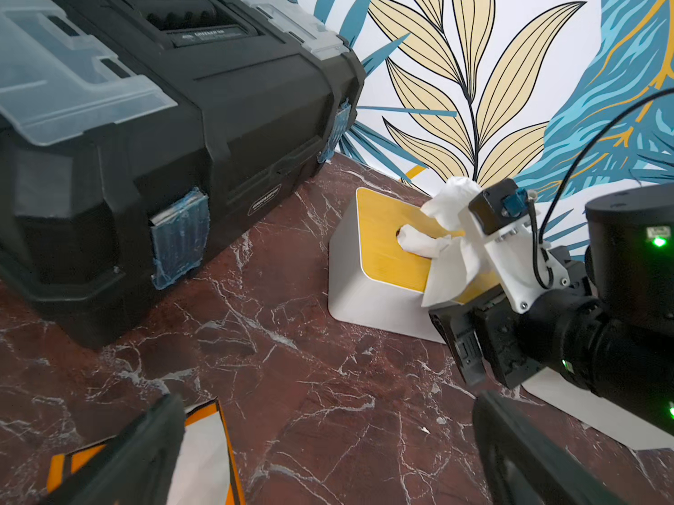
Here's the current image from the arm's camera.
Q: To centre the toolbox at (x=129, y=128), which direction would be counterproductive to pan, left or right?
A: right
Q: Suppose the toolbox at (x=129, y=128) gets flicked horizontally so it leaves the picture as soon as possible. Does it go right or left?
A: left
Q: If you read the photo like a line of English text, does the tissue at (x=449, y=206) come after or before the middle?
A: after
